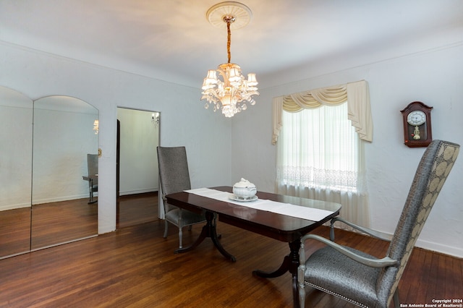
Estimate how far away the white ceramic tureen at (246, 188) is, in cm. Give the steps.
Edge pixels: (232, 188), (256, 188)
True size ≈ 25.5 cm
Size in the image = 256 - 232 = 24 px
Focal length ≈ 220 px
Distance = focal length × true size / size in the image = 220 × 25.5 / 24 = 233.8 cm
